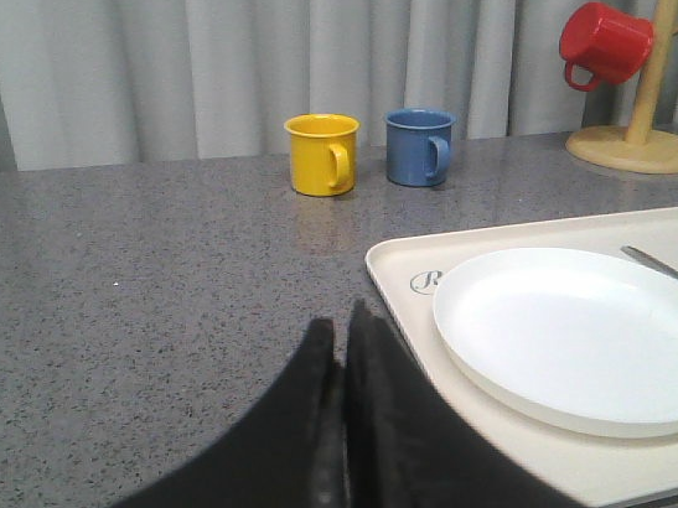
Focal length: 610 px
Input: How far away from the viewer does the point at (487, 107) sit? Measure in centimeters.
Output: I'd estimate 78.4 cm.
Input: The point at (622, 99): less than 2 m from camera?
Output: yes
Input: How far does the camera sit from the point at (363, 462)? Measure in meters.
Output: 0.088 m or so.
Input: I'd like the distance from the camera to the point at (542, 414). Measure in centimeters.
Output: 32.2 cm, roughly.
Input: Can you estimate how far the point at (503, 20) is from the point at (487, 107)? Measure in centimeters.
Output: approx 10.8 cm
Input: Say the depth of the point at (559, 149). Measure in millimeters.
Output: Maybe 763 mm.
